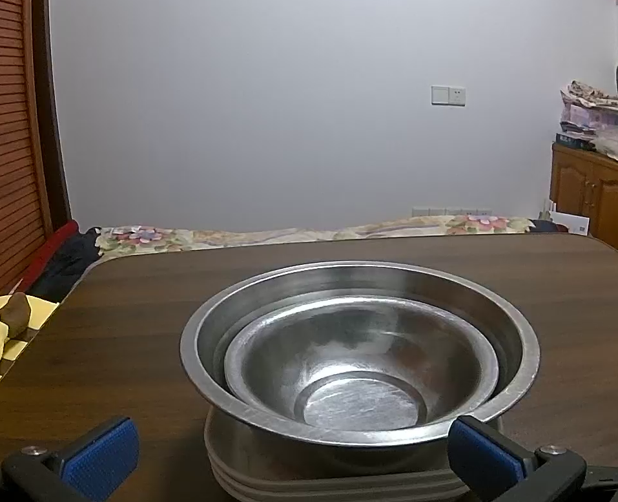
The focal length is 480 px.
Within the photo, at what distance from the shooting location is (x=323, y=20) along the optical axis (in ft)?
6.46

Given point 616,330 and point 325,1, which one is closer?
point 616,330

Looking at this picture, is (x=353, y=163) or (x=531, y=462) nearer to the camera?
(x=531, y=462)

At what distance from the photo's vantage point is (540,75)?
204.9cm

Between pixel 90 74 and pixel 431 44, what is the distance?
155.4cm

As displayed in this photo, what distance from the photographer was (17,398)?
29.7 centimetres

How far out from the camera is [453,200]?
2250 millimetres

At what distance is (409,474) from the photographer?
188 mm

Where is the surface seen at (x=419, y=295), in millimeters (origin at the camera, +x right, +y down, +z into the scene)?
(65, 26, 281)

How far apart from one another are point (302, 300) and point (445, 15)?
2117mm

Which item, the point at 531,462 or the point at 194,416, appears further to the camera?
the point at 194,416

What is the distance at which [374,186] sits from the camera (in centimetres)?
222.0

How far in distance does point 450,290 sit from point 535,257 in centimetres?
31.8

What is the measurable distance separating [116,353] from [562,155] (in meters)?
2.26

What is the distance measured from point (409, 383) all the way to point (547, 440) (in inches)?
3.62

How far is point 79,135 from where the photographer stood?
2.08 meters

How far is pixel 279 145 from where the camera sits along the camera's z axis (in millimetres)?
2146

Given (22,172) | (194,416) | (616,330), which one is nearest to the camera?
(194,416)

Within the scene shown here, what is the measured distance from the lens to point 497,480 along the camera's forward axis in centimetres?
10.1

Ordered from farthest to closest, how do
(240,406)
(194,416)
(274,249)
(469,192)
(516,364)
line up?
(469,192) → (274,249) → (194,416) → (516,364) → (240,406)

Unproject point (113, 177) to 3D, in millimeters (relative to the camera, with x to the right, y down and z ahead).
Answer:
(-921, -365, 2151)

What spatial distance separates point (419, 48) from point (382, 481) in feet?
7.05

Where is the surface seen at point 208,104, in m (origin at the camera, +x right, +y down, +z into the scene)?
(-0.443, -0.661, 2.070)
